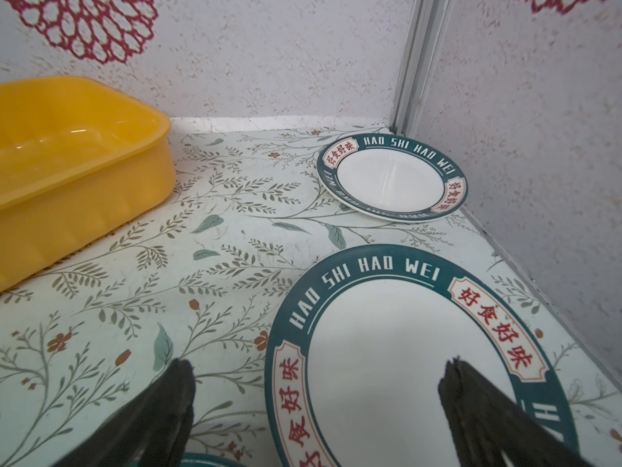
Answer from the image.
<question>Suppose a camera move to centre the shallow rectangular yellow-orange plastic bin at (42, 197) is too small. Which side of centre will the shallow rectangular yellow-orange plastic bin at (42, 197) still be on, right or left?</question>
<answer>Left.</answer>
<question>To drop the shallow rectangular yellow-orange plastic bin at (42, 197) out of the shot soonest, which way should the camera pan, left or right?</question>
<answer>Right.</answer>
